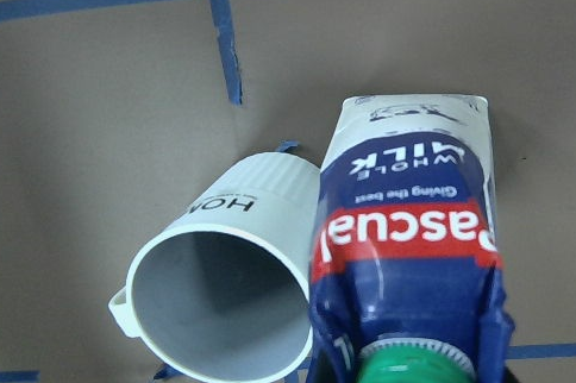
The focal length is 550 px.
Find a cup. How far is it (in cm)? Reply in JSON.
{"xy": [214, 294], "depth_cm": 28.5}
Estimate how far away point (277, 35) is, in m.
0.286
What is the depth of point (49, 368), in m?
0.377
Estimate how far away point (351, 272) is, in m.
0.148
